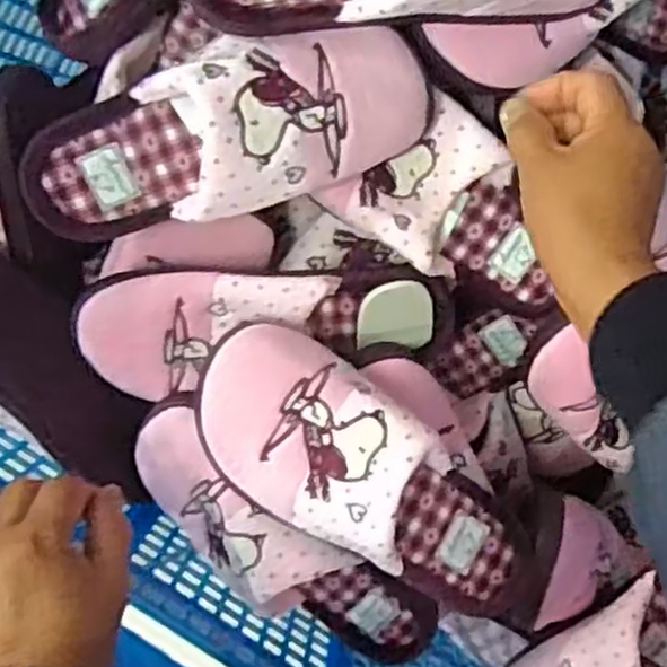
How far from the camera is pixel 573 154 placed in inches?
15.90

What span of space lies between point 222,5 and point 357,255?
0.631 feet

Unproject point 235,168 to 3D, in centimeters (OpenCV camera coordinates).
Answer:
(-5.5, -9.4, 48.3)

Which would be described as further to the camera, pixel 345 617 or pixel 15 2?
pixel 345 617

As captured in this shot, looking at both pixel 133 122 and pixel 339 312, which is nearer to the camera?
pixel 133 122

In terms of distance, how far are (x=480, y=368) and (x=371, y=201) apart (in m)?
0.172

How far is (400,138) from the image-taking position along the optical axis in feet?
1.678

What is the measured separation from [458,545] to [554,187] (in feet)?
0.830

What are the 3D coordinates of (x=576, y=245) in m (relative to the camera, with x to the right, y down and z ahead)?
(0.114, -0.041, 0.392)

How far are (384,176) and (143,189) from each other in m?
0.150

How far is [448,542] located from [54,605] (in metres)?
0.242

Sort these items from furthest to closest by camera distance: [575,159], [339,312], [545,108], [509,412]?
[509,412]
[339,312]
[545,108]
[575,159]

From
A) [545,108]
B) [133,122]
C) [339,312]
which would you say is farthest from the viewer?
[339,312]

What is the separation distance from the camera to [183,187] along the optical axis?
52.4 centimetres

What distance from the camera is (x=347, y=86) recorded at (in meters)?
0.487

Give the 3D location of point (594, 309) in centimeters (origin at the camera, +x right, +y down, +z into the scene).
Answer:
(11.9, -1.1, 37.8)

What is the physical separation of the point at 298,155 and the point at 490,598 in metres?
0.307

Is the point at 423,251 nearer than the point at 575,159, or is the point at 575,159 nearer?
the point at 575,159

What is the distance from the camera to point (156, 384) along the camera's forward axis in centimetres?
57.2

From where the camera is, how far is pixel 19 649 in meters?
0.415

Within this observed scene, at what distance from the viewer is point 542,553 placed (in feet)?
1.801

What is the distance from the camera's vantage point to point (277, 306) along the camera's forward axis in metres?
0.543

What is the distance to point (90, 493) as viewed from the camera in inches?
18.55
